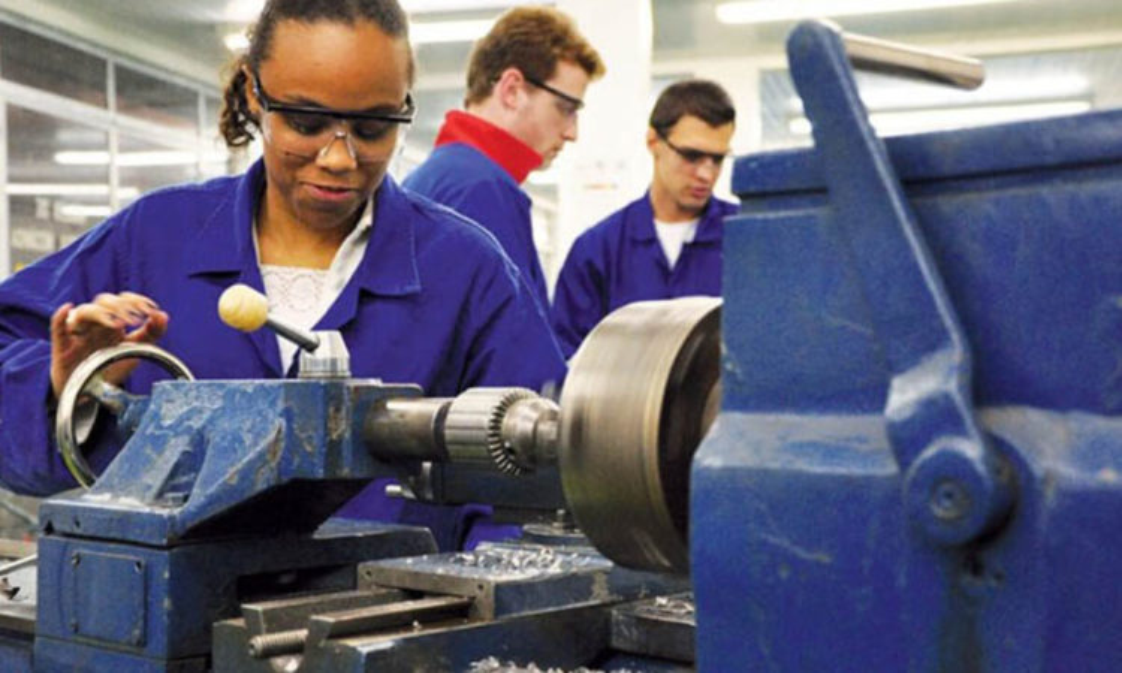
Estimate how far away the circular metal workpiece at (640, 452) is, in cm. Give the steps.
Opposite edges: (670, 298), (630, 569)
Real size ≈ 14.6 cm
Size in the image = √((670 − 630)² + (569 − 298)²) = 274 px
Focal length ≈ 1220 px
Depth = focal length × real size ÷ size in the image = 1220 × 14.6 ÷ 274 = 65.0 cm
